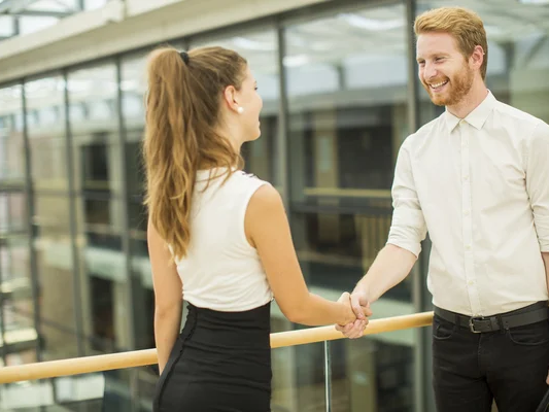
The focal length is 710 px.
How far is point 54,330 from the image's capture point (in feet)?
35.2

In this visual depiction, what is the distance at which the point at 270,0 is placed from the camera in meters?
6.29

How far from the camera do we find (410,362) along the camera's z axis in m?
5.19

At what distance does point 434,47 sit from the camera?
2.07m

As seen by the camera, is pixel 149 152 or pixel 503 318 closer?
pixel 149 152

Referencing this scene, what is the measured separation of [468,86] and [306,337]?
948mm

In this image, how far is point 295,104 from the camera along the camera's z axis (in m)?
6.47

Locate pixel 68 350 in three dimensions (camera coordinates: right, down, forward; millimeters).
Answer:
(-3005, 2112, 10377)

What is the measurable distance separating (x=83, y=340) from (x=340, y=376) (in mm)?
7804

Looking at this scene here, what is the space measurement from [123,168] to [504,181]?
7447mm

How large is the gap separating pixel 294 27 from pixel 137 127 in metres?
3.08

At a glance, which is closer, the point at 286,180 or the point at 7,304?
the point at 286,180

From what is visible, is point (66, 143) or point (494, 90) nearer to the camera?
point (494, 90)

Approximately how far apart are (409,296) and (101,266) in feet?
17.8

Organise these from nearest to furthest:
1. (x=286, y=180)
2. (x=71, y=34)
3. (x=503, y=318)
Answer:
(x=503, y=318)
(x=286, y=180)
(x=71, y=34)

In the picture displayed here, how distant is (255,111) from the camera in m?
1.62

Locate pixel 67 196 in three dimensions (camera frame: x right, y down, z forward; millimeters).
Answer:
(-2995, -142, 10291)

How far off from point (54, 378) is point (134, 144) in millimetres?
6739

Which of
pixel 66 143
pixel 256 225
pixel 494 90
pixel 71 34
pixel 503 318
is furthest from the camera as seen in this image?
pixel 66 143

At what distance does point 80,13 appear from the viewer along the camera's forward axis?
8.17m

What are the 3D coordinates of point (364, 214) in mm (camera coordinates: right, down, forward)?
(743, 73, 5851)

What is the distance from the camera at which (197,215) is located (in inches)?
61.0

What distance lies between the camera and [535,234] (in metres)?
2.00
